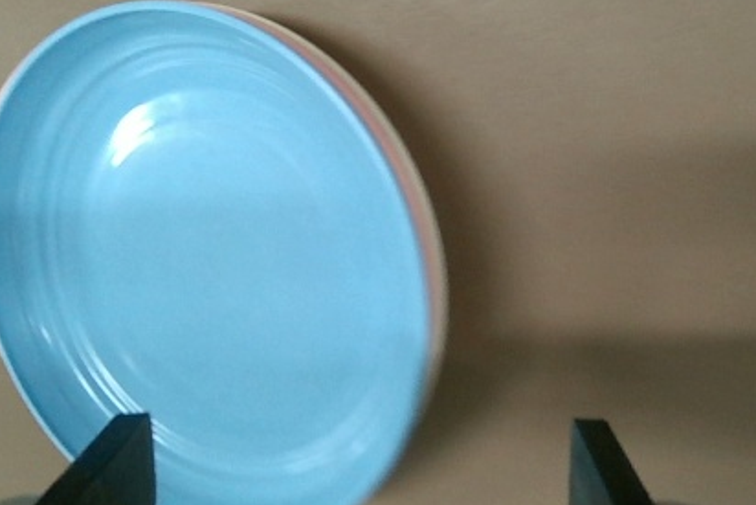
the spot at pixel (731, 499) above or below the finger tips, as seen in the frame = below
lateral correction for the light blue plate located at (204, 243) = left
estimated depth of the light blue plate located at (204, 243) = 28 centimetres
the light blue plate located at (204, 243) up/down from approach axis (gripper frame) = up: 2 centimetres
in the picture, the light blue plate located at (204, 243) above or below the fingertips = above
